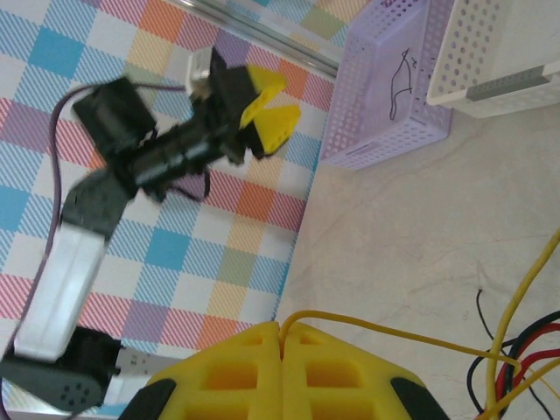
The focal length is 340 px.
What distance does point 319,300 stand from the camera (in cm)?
68.8

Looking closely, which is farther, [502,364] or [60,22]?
[60,22]

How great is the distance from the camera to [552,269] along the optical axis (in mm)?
320

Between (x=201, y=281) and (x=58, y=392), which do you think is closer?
(x=58, y=392)

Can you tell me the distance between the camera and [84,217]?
1.205ft

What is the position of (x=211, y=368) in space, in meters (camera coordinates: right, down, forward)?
(-0.013, 0.032, 0.070)

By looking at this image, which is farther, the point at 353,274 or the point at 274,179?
the point at 274,179

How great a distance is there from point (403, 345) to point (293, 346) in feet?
1.450

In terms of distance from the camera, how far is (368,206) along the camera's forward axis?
0.627 meters

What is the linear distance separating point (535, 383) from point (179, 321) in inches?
27.67

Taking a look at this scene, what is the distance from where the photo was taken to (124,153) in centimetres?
38.0

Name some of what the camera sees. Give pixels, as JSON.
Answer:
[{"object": "purple basket", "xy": [376, 131]}, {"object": "black cable", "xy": [398, 83]}, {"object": "yellow cable", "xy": [376, 329]}]

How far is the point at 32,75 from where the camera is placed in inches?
28.60

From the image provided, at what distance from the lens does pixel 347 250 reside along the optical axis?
646mm

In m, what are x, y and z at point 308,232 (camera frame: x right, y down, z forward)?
(0.078, 0.051, 0.827)

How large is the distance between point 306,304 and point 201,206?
0.343 metres

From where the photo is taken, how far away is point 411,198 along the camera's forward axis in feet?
1.727

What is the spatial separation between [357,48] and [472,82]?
364mm
